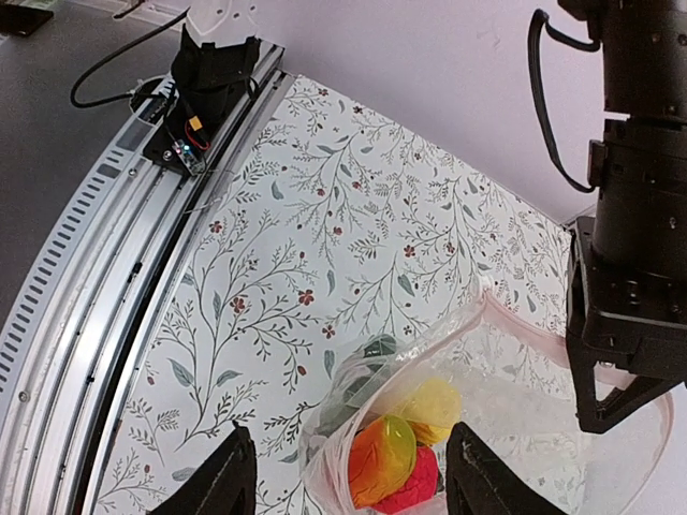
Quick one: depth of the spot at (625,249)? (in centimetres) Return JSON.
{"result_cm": 10.5}
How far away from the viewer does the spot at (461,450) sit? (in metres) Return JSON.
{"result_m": 0.080}
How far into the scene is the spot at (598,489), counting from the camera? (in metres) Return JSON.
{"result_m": 0.440}
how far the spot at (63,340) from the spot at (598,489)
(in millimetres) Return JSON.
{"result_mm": 807}
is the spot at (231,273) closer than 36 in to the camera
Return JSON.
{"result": true}
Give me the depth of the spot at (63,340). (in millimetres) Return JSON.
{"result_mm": 279}
